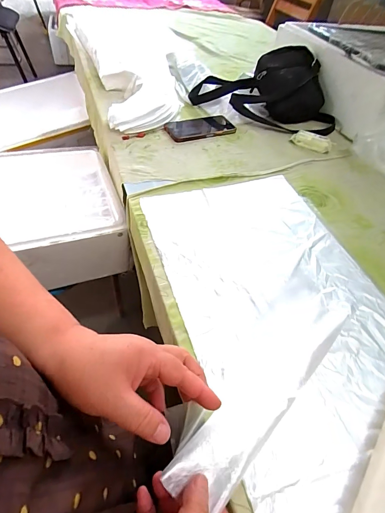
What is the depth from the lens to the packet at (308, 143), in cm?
73.1
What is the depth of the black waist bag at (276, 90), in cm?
79.5
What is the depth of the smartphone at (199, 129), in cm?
75.0
